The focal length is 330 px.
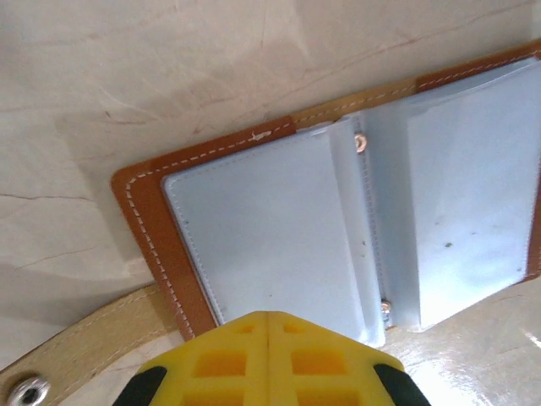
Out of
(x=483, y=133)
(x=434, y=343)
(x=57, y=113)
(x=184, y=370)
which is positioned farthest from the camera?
(x=434, y=343)

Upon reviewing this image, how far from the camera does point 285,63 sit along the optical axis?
10.1 cm

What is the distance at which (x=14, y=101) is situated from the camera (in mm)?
86

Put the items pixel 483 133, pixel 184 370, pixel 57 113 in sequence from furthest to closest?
pixel 483 133, pixel 57 113, pixel 184 370

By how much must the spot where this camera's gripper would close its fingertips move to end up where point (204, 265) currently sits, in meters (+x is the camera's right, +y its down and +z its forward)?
(-0.021, -0.015, 0.016)

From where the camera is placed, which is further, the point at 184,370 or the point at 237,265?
the point at 237,265

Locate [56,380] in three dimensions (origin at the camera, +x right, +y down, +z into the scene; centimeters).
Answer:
(-6.4, 5.4, 10.1)

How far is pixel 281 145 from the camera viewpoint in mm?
101

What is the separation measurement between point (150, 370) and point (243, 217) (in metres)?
0.05

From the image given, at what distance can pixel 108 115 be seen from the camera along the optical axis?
0.09 metres

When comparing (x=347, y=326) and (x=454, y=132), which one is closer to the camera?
(x=454, y=132)

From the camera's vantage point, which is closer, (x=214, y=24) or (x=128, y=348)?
(x=214, y=24)

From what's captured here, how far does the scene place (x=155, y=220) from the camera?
4.02 inches

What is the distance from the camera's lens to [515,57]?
117mm

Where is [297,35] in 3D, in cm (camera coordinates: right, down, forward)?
(1.0, -5.1, 9.9)

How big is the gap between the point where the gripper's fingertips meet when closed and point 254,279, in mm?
23

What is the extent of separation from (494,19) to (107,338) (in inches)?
6.73

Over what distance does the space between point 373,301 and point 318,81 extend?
0.08 metres

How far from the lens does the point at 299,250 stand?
0.11m

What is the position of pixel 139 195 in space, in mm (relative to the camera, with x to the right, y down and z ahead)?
(-38, -2, 99)

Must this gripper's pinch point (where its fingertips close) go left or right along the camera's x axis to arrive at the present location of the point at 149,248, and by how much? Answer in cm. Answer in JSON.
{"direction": "left", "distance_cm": 3.8}

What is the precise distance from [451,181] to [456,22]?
0.05m

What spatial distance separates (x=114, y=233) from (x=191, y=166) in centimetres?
3.4

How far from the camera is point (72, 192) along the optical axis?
9.8 centimetres

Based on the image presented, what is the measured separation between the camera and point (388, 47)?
0.11 m

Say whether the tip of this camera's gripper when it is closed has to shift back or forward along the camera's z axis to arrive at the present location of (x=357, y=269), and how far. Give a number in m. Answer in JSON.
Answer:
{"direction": "forward", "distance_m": 0.029}
